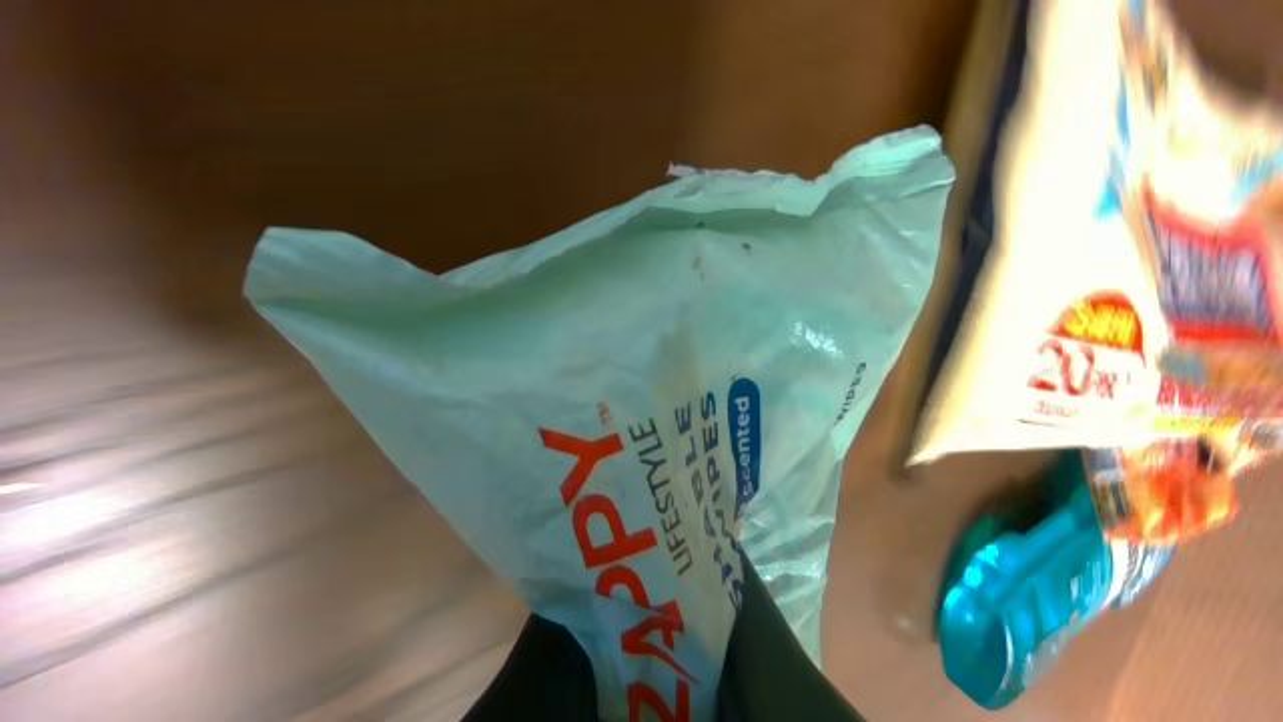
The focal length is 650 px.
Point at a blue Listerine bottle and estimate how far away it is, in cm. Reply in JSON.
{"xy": [1035, 580], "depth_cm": 25.2}
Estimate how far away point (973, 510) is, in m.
0.260
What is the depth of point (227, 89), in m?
0.088
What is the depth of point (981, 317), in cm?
18.2
